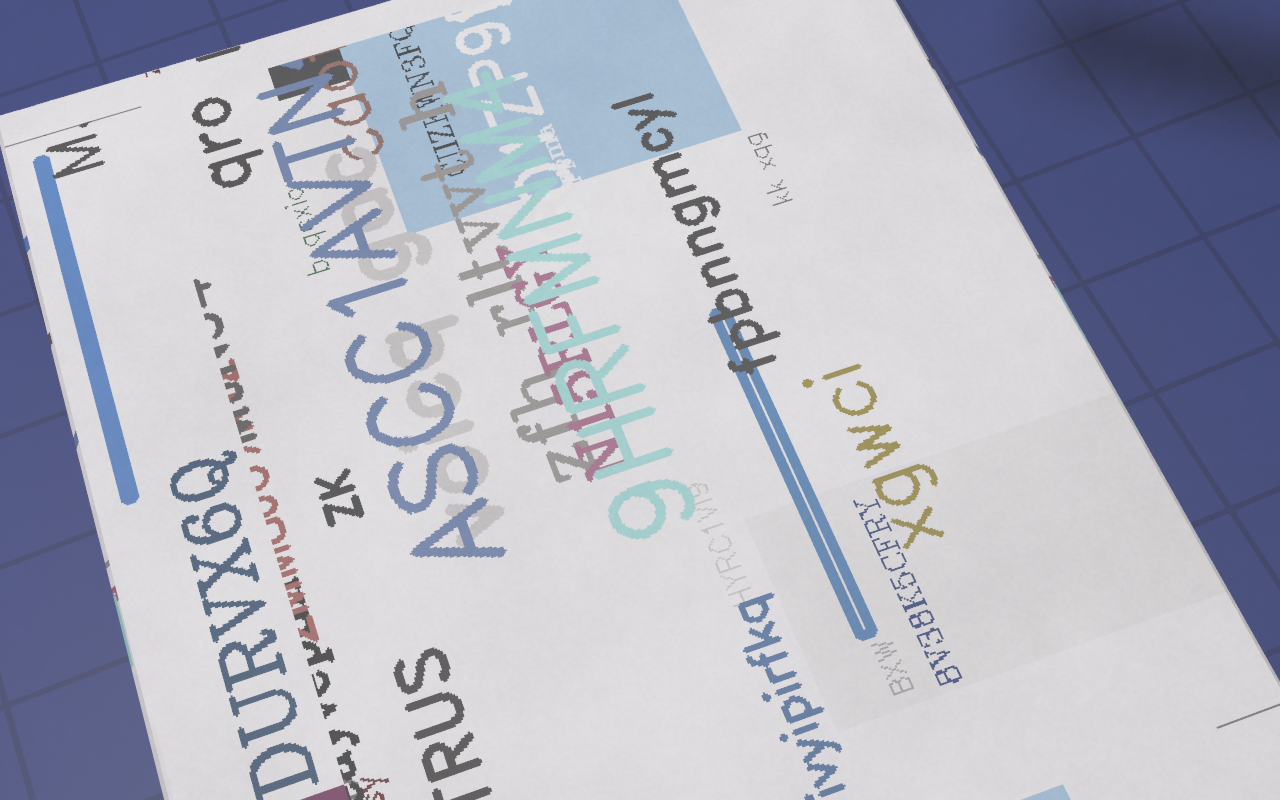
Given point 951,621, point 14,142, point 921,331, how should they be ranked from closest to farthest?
point 951,621, point 921,331, point 14,142

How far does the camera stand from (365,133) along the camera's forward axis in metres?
0.35

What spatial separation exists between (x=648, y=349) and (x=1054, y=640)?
3.18 inches

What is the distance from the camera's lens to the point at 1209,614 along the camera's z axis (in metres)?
0.30

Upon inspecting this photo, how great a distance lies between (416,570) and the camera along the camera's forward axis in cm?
30.9

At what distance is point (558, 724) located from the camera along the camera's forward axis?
296 mm

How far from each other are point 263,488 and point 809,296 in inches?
3.74

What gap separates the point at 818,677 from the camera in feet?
0.98

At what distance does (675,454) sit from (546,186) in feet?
0.19

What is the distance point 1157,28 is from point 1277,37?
24 millimetres

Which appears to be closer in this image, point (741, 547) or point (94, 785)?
point (741, 547)

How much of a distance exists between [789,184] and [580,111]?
0.04 metres

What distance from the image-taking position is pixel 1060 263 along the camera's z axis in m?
0.38

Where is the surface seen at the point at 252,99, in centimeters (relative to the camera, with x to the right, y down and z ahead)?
(-7.0, -5.4, 35.6)

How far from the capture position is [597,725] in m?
0.29

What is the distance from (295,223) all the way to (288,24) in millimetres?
93

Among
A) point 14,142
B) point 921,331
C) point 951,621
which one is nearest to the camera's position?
point 951,621

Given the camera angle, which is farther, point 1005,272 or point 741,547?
point 1005,272

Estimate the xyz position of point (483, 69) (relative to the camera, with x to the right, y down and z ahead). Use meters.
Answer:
(-0.028, -0.060, 0.358)

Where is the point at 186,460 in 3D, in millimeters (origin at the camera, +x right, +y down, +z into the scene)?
(-73, 10, 320)

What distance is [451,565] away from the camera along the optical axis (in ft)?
1.01

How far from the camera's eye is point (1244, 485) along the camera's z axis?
1.177 feet
